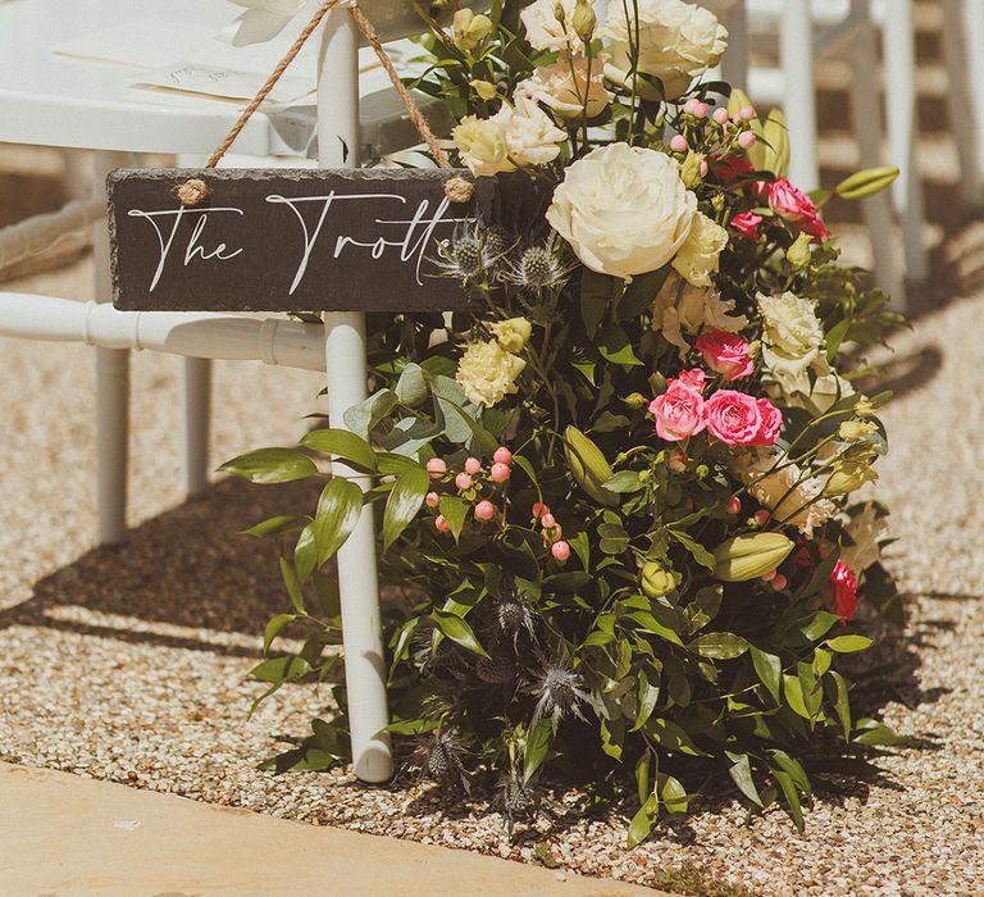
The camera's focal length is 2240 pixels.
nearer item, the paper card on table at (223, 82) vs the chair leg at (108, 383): the paper card on table
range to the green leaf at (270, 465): 1.61 meters
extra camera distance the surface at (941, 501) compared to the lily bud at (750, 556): 0.76 meters
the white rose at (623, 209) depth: 1.55 meters
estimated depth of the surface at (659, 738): 1.65 meters
